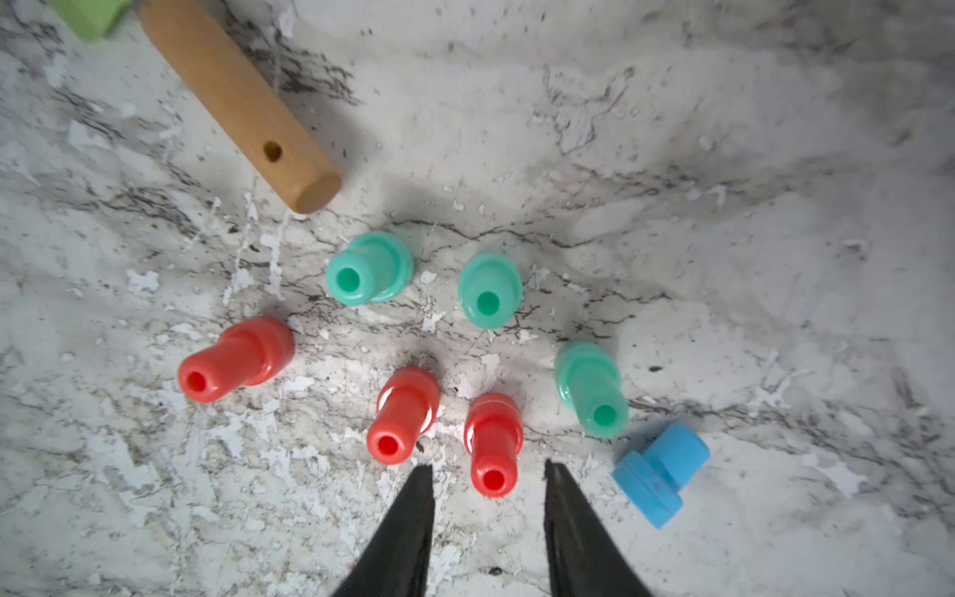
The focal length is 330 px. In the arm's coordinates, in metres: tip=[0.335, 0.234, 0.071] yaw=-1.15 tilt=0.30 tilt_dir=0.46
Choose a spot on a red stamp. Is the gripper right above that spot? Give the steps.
Red stamp: at (493, 444)
Going straight down, the gripper lands at: (483, 395)
Gap right in the image ~ 0.004 m
Gap up in the image ~ -0.008 m
Image right, in the arm's axes = (cos(yaw), sin(yaw)) = (cos(-1.15), sin(-1.15)) = (0.408, -0.913)
Image up, in the arm's axes = (-sin(yaw), cos(yaw)) = (0.913, 0.408)
Move = gap right * image right + gap up * image up = 0.004 * (0.408, -0.913) + (-0.008) * (0.913, 0.408) = (-0.006, -0.007) m
Target = tip + move = (0.335, 0.234) + (-0.006, -0.007) = (0.329, 0.227) m
Distance to move = sqrt((-0.006)**2 + (-0.007)**2) = 0.009 m
Lined up (within 0.02 m)? 0.009 < 0.02, so yes
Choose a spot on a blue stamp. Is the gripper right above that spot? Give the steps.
Blue stamp: at (662, 473)
Going straight down, the gripper lands at: (483, 395)
Gap right in the image ~ 0.076 m
Gap up in the image ~ -0.026 m
Image right, in the arm's axes = (cos(yaw), sin(yaw)) = (cos(-1.15), sin(-1.15)) = (0.408, -0.913)
Image up, in the arm's axes = (-sin(yaw), cos(yaw)) = (0.913, 0.408)
Move = gap right * image right + gap up * image up = 0.076 * (0.408, -0.913) + (-0.026) * (0.913, 0.408) = (0.007, -0.080) m
Target = tip + move = (0.335, 0.234) + (0.007, -0.080) = (0.342, 0.154) m
Distance to move = sqrt(0.007**2 + (-0.080)**2) = 0.080 m
Lined up (within 0.02 m)? 0.080 >= 0.02, so no
